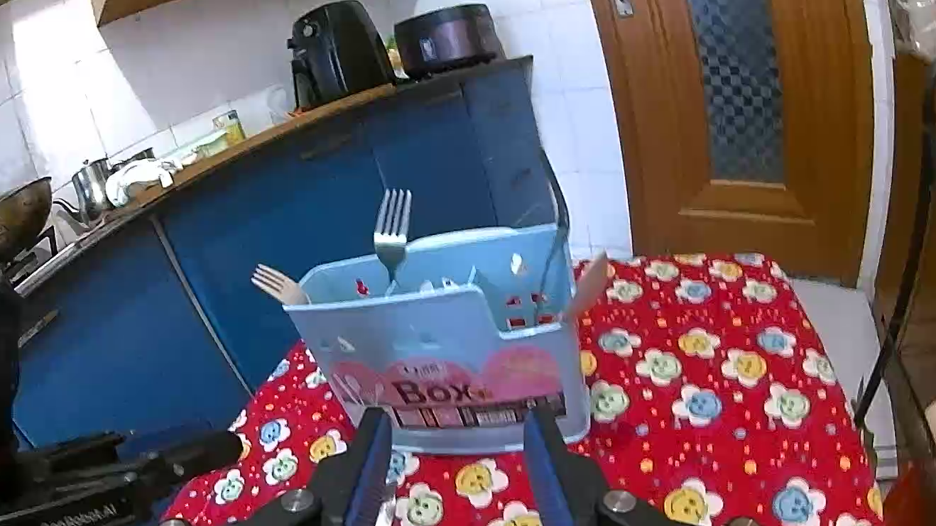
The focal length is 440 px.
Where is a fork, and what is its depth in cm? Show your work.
Location: (392, 221)
Edges: (387, 269), (395, 190)
Span in the image = √((395 − 387)² + (269 − 190)²) = 79 px
Actual span ≈ 5.9 cm
Depth = focal length × actual span ÷ span in the image = 440 × 5.9 ÷ 79 = 32.9 cm
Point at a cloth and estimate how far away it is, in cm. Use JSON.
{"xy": [720, 410], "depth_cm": 27.4}
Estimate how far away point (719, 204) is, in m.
1.202
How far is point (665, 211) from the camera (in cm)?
133.4
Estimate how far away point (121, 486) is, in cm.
11.7
